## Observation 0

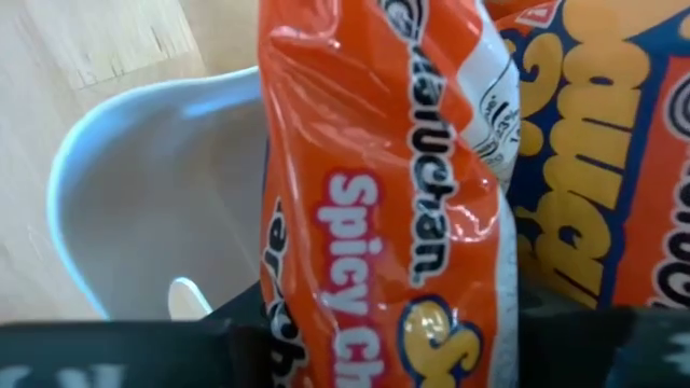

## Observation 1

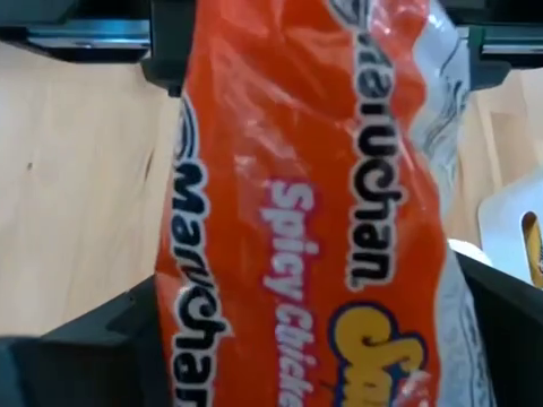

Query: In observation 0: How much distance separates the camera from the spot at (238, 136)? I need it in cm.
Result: 13.4 cm
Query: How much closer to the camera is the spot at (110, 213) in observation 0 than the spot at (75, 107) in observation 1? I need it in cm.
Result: 16.9 cm
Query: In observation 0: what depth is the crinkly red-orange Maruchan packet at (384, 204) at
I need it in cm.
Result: 5.6 cm
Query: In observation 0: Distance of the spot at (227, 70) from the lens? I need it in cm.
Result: 12.9 cm
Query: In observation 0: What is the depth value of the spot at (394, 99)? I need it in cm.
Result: 5.8 cm
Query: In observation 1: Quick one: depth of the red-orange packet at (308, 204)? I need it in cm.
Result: 6.0 cm
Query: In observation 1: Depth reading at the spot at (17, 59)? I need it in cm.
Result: 30.5 cm
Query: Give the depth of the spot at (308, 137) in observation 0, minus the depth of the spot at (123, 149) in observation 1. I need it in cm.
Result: -24.2 cm
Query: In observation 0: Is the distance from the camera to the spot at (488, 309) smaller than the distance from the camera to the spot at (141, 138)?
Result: yes
